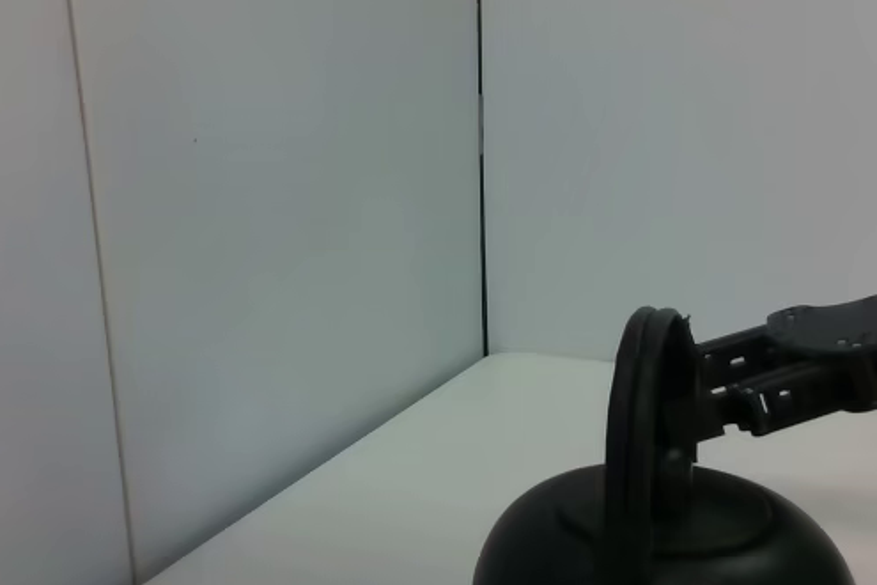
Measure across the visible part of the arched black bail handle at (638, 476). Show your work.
Physical size ≈ 9.2 cm
Edge pixels: (622, 574), (666, 308)
Apparent size = √((666 - 622)² + (574 - 308)²) = 270 px
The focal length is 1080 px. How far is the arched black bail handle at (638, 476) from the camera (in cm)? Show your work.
Depth = focal length · physical size / apparent size = 1080 · 9.2 / 270 = 36.8 cm
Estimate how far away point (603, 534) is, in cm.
35.2
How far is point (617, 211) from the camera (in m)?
0.776
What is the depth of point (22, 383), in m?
0.475
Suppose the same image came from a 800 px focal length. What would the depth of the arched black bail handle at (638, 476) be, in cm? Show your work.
Depth = focal length · physical size / apparent size = 800 · 9.2 / 270 = 27.3 cm
